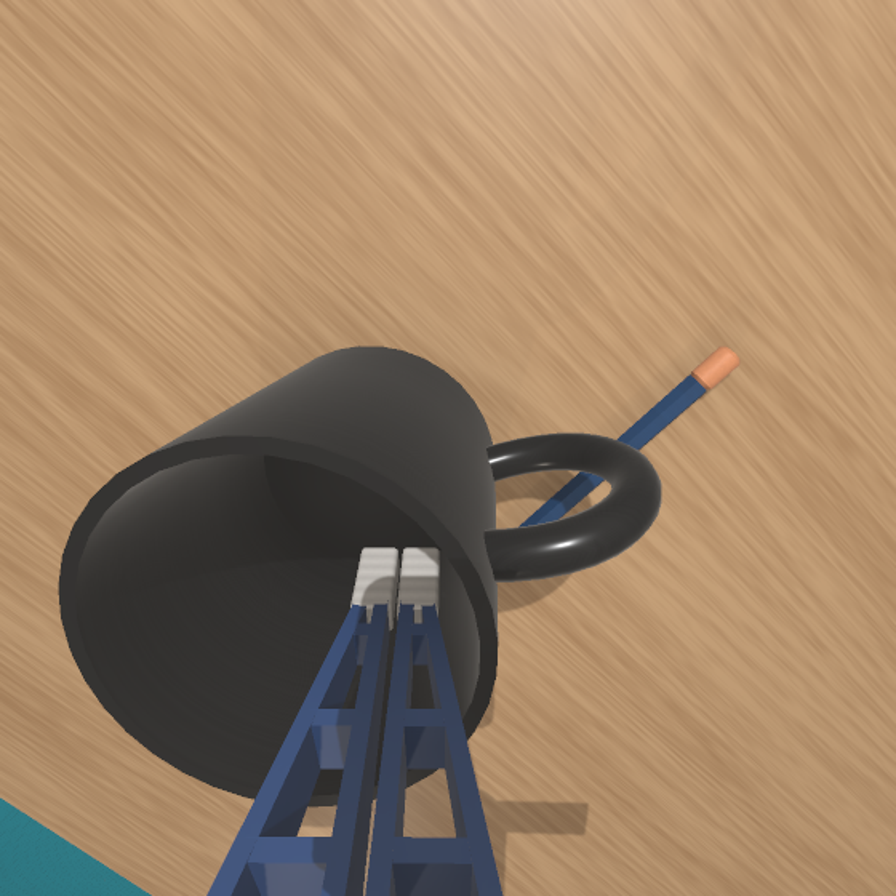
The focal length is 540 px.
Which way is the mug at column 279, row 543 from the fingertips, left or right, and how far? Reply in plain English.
Should be 1.7in to the left.
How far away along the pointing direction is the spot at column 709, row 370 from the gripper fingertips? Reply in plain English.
About 2.1in, forward only.
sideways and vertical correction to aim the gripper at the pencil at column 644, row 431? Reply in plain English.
The move is 2.6in to the right and 0.1in up.
